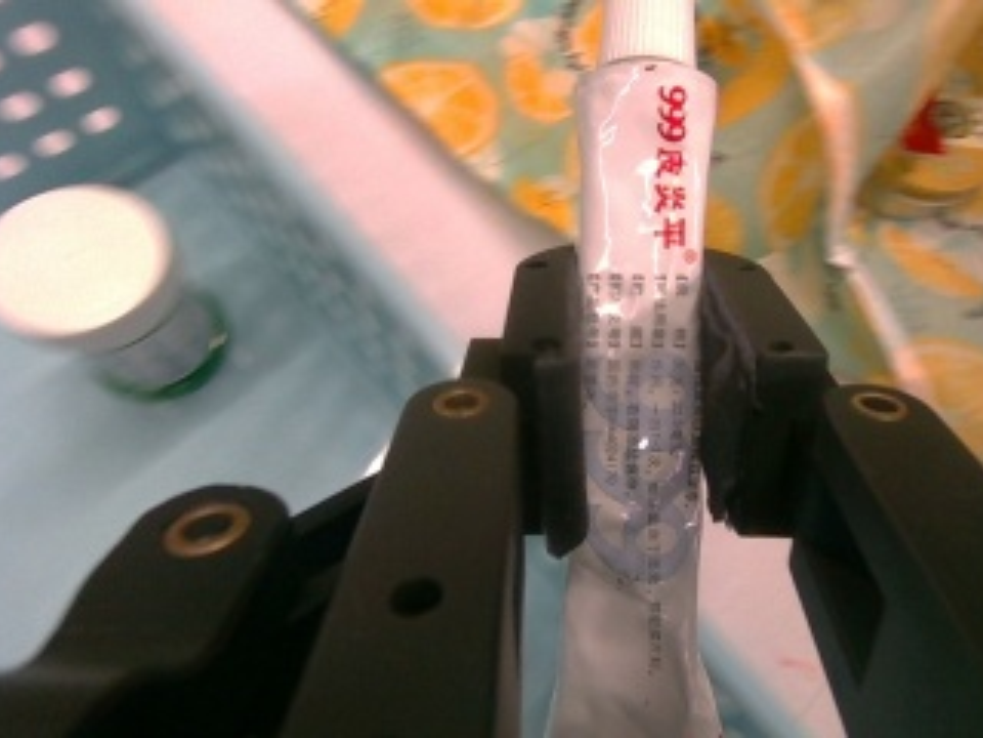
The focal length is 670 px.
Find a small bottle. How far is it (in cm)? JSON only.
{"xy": [75, 275], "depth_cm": 15.8}
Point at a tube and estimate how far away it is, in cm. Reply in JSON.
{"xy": [631, 690], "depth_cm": 8.7}
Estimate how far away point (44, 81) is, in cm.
18.9
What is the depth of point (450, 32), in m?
0.259
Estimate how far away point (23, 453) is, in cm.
19.2
